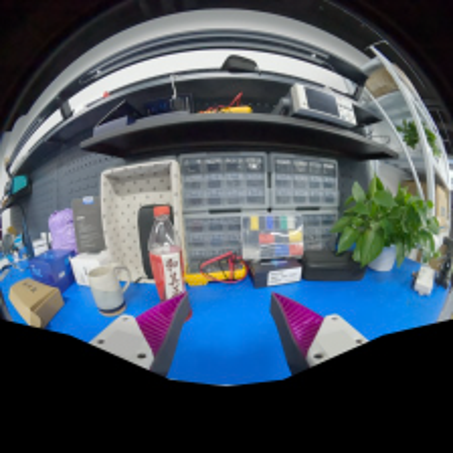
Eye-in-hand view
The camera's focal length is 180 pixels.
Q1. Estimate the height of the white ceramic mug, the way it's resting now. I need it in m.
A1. 0.102 m

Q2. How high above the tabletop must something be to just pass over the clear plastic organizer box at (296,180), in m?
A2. 0.368 m

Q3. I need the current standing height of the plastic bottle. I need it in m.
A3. 0.223 m

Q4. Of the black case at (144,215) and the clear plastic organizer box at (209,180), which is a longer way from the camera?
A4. the clear plastic organizer box

